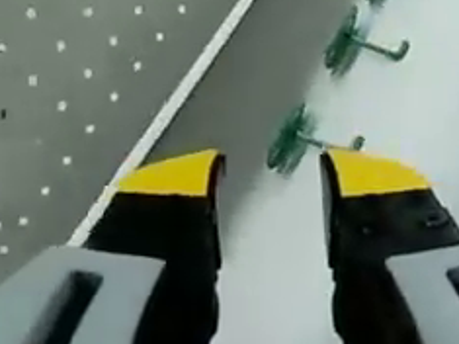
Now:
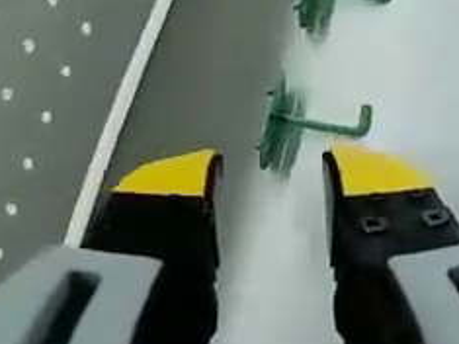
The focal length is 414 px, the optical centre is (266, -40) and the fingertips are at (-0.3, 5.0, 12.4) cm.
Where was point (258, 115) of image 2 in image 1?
[272, 129]
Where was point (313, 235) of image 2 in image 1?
[314, 237]
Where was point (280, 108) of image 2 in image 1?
[293, 125]
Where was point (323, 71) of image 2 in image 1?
[339, 107]
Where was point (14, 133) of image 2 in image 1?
[60, 138]
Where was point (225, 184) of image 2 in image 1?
[229, 186]
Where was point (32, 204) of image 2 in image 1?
[61, 193]
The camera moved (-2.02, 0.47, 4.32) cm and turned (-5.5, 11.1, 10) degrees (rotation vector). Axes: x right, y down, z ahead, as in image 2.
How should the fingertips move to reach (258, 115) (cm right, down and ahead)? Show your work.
Same point in image 1: (272, 129)
Lens distortion: too large to triangulate
Depth: about 18.7 cm
Right of the camera: about -0.4 cm
Down from the camera: about 7.3 cm
Offset = (right, down, depth) - fingertips = (-0.4, 7.3, 18.7) - (-0.3, 5.0, 12.4) = (-0.1, 2.3, 6.3) cm
Would closing now pinch that exact spot? no
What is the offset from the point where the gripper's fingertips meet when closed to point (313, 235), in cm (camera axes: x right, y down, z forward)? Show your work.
Same point in image 1: (314, 237)
Lens distortion: too large to triangulate
Depth: about 14.0 cm
Right of the camera: about 1.9 cm
Down from the camera: about 11.1 cm
Offset = (right, down, depth) - fingertips = (1.9, 11.1, 14.0) - (-0.3, 5.0, 12.4) = (2.2, 6.1, 1.6) cm
Would closing now pinch that exact spot? no
